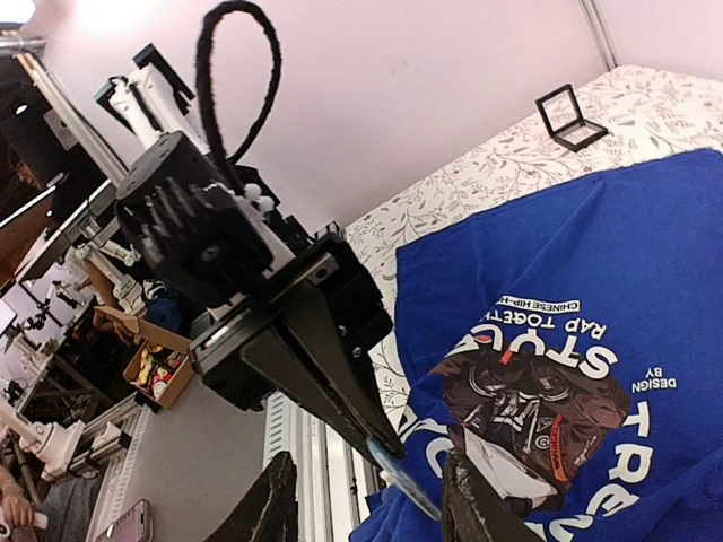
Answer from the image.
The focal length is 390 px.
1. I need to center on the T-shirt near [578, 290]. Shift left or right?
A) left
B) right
B) right
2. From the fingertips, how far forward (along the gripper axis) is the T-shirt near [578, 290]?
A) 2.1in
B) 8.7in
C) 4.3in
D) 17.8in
B) 8.7in
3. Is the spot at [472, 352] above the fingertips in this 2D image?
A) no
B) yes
B) yes
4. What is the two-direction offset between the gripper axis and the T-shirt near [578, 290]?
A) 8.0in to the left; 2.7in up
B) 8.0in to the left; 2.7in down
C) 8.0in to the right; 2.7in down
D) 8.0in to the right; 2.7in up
C) 8.0in to the right; 2.7in down
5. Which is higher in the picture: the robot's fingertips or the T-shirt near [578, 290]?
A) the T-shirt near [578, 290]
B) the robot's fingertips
A) the T-shirt near [578, 290]
